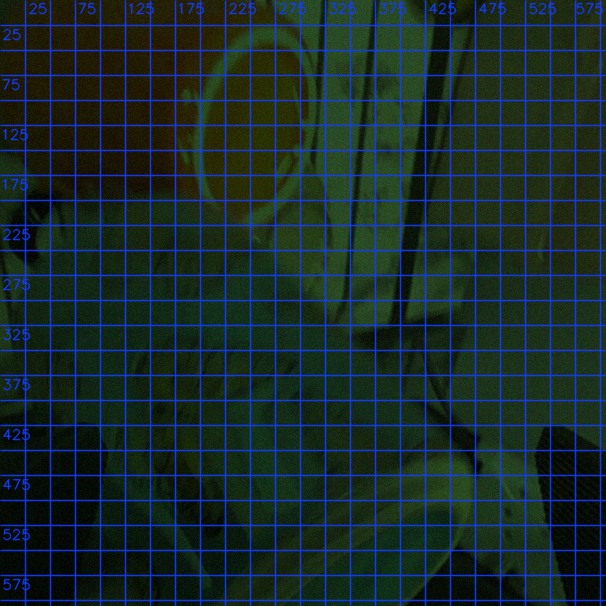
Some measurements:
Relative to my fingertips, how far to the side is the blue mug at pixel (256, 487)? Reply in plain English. It comes to 1.3 cm to the left.
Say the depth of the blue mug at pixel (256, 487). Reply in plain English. About 14.7 cm from the camera.
